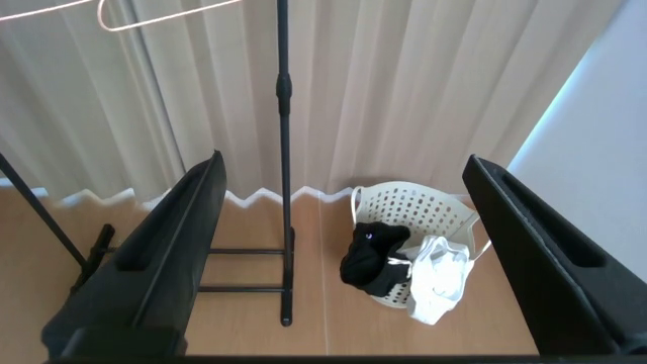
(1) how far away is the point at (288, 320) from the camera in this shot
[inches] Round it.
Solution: 44
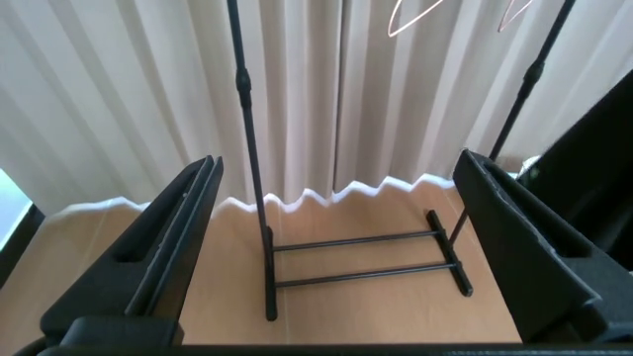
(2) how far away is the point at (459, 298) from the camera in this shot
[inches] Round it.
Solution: 47
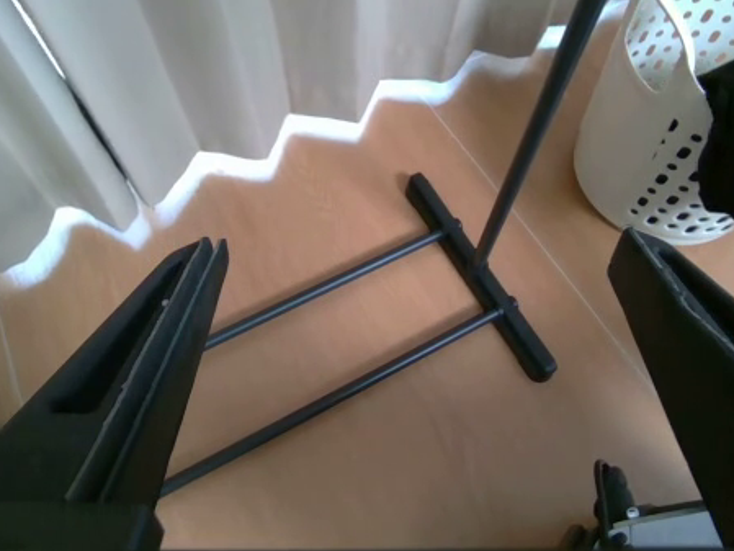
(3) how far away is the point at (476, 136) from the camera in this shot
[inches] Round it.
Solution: 40
